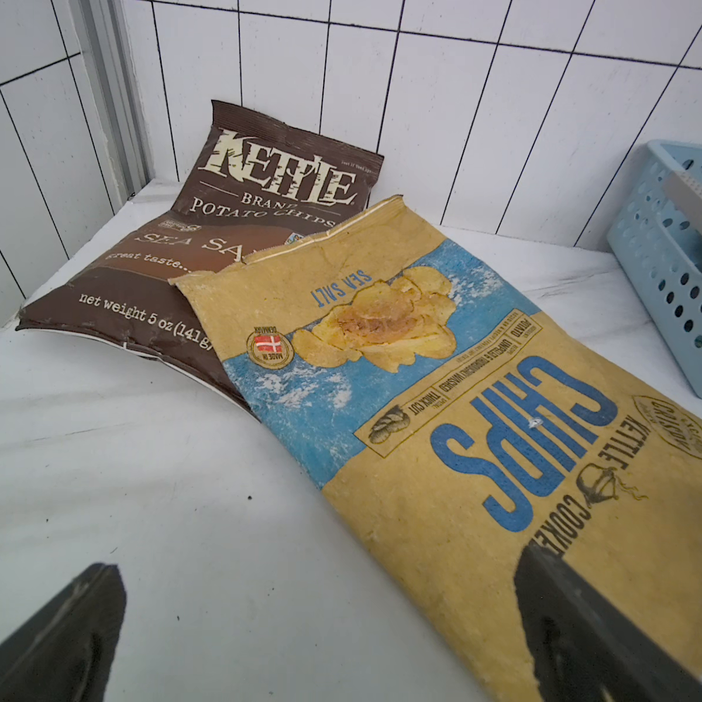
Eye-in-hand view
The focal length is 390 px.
<question>left shift needed to align gripper with the Kettle bag @ (x=250, y=243)? Write 1 for yes and 0 for no.</question>
<answer>1</answer>
<question>How far forward of the tool tip is the Kettle bag @ (x=250, y=243), along the tool axis? Give it in cm. No need to be exact.</question>
<answer>22</answer>
<question>In this wrist-cam shot, is the blue-label bag @ (x=475, y=426) on the left or the right side of the fingers?</question>
<answer>right</answer>
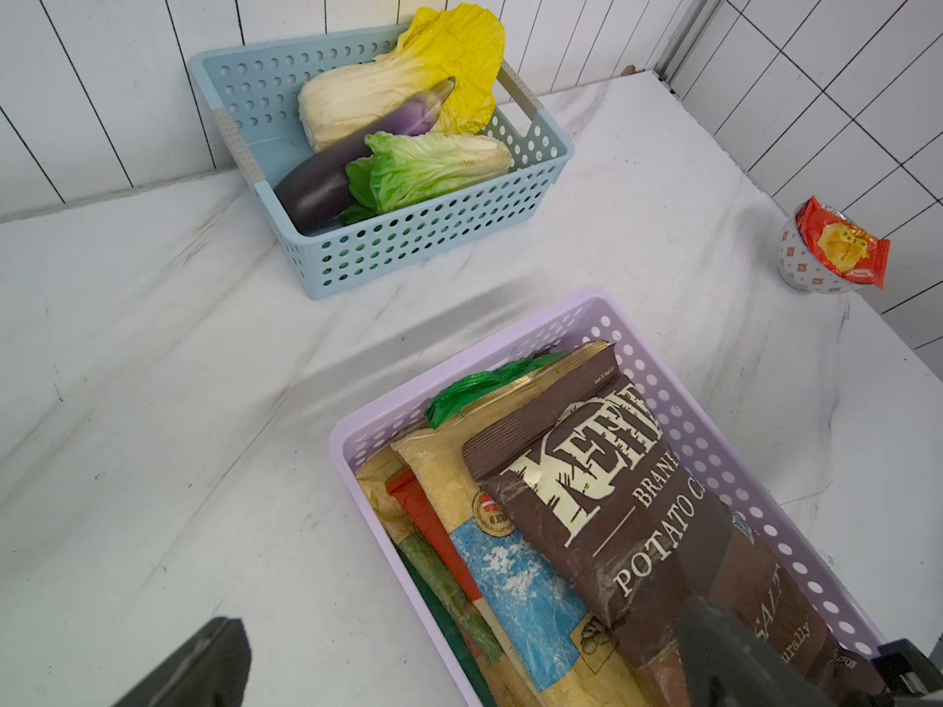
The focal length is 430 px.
<question>left shift needed to align gripper with the green bag @ (x=488, y=387)? Write 1 for yes and 0 for no.</question>
<answer>0</answer>
<question>How far forward of the tool tip is the green bag @ (x=488, y=387), along the tool axis? Give it in cm. No need to be exact.</question>
<answer>23</answer>
<question>In this wrist-cam shot, is the lilac basket @ (x=351, y=440) on the left or the right side of the fingers?</question>
<answer>left</answer>
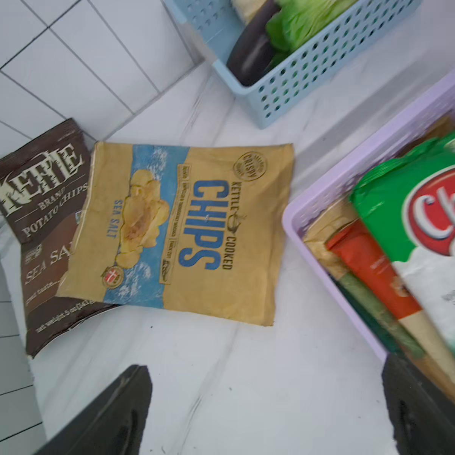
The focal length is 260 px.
<question>left shift needed to align gripper with the tan kraft CHIPS bag @ (x=190, y=225)? Write 1 for yes and 0 for no.</question>
<answer>1</answer>
<question>How far forward of the tool tip is the tan kraft CHIPS bag @ (x=190, y=225), along the tool axis? Give it in cm. No need to be exact.</question>
<answer>23</answer>
<question>In this wrist-cam shot, is the dark brown Kettle bag @ (x=44, y=189) on the left or the right side of the fingers?</question>
<answer>left</answer>
